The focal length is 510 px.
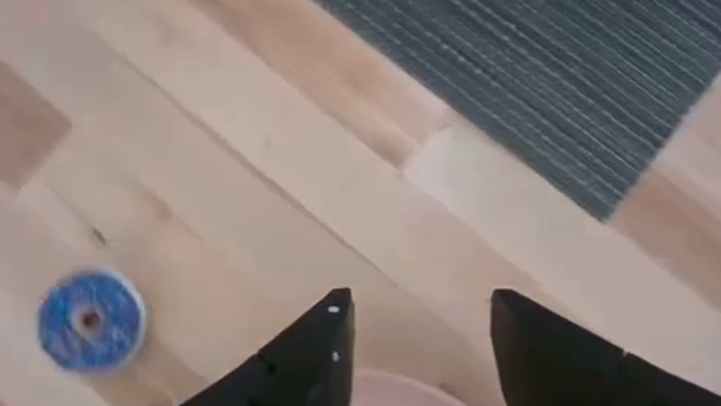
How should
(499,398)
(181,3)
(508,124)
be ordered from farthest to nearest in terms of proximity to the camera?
(181,3) > (508,124) > (499,398)

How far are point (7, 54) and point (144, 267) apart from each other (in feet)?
0.469

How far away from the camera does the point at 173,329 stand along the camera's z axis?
0.251 m

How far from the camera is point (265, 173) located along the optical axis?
260mm

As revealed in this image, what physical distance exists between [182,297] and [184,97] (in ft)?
0.338

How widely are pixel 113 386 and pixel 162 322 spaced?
39mm

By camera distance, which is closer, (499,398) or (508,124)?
(499,398)

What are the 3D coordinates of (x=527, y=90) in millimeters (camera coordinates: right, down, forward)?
(85, -58, 260)

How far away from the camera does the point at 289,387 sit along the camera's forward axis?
0.064m

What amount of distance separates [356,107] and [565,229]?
0.121 metres

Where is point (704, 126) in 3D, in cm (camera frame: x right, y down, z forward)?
(17.4, -3.9, 25.2)

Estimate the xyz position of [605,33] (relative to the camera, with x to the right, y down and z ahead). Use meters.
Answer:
(0.127, -0.088, 0.262)

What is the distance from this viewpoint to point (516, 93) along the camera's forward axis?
10.23 inches

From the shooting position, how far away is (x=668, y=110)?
254 millimetres

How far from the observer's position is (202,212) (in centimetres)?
25.9

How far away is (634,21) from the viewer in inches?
10.32

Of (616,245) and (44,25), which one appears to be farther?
(44,25)

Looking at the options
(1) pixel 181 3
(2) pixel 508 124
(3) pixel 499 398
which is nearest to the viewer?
(3) pixel 499 398

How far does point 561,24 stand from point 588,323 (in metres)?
0.153

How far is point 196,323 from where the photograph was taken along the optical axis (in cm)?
25.1

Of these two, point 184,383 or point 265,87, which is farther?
point 265,87

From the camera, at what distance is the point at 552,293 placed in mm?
243

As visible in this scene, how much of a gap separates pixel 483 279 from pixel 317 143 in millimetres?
107
